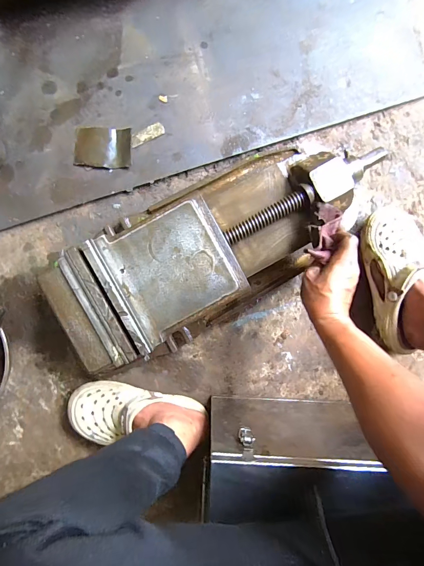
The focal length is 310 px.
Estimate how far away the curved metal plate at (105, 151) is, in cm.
59.4
